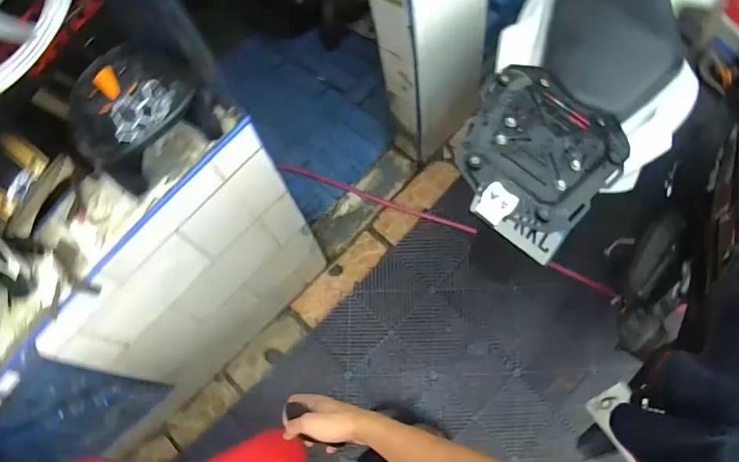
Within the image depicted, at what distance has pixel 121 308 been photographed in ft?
3.030

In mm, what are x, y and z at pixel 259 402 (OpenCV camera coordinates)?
(-354, 576, 1518)

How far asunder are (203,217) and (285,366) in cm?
83.2

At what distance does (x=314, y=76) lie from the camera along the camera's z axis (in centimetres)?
201.5

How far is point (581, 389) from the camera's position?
142.4 cm

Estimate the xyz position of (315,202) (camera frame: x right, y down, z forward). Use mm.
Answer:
(-200, -106, 1788)

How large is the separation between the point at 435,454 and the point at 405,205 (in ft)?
4.248

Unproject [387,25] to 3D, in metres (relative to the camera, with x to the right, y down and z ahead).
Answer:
(0.072, -0.535, 1.187)

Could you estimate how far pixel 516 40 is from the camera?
3.038 ft

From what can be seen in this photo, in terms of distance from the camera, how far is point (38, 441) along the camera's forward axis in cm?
107.4

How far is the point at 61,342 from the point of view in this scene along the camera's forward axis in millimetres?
825

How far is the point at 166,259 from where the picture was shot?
0.942 metres

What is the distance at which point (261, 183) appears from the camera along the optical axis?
1040mm

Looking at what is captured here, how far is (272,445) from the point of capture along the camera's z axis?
1021 mm
